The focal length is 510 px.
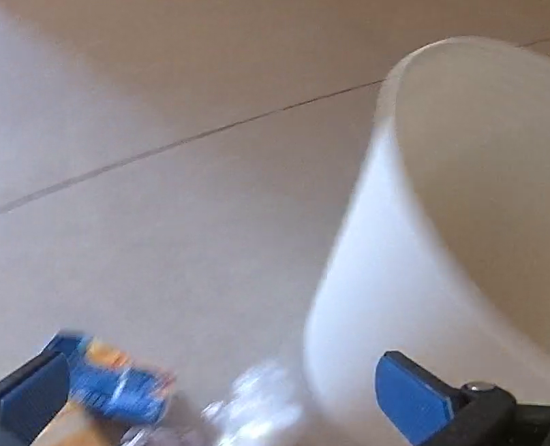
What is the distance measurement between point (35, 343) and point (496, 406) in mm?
402

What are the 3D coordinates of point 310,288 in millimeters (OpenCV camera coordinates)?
(34, 61, 476)

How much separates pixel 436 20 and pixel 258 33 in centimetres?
34.2

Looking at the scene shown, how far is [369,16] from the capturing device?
0.771 m

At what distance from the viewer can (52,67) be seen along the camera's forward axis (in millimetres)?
593

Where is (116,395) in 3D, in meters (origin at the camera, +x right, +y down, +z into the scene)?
(-0.116, 0.129, 0.351)

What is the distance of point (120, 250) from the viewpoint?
464 millimetres

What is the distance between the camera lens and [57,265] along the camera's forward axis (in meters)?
0.443

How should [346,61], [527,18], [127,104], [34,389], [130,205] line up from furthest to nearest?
[527,18] → [346,61] → [127,104] → [130,205] → [34,389]

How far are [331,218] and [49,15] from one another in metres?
0.510

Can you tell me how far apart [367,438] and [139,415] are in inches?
6.84

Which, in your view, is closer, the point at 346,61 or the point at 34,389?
the point at 34,389

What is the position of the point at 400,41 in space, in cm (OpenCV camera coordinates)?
(20.0, -28.1, 74.5)

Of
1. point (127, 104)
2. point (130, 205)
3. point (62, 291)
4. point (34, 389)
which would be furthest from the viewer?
point (127, 104)

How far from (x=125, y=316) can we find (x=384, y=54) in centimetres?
52.9

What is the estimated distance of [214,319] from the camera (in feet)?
1.449

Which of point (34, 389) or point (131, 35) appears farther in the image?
point (131, 35)

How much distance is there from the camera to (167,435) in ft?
1.162

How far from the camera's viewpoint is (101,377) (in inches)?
14.08

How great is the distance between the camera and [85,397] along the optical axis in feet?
1.135

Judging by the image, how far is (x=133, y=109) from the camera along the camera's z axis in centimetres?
57.0

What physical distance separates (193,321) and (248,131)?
0.791ft
